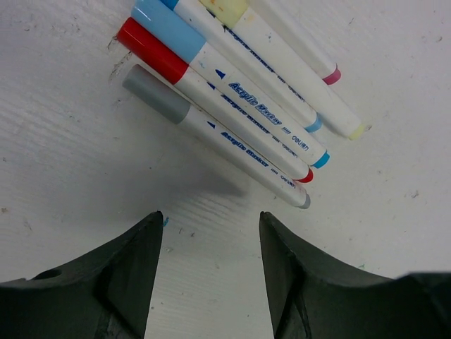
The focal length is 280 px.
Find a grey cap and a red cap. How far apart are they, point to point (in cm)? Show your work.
Grey cap: pixel (138, 81), depth ≈ 12.2 cm
Red cap: pixel (134, 37), depth ≈ 11.2 cm
Offset in the image plane ≈ 1.5 cm
Depth offset = 12.2 - 11.2 = 1.0 cm
Total distance = √(offset in the image plane² + depth offset²) = √(1.5² + 1.0²) = 1.8 cm
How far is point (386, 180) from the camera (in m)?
0.189
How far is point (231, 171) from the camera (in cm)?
15.7
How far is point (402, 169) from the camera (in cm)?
19.0
